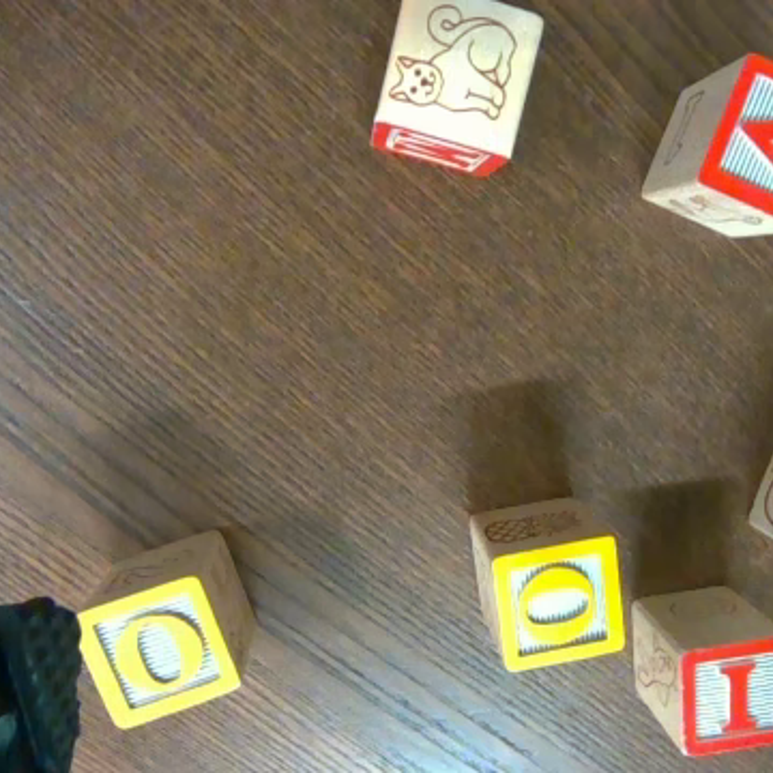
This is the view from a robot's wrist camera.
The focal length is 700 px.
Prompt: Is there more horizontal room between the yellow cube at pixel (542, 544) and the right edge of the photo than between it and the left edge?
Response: no

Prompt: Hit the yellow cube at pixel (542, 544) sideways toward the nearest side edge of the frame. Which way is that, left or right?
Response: right

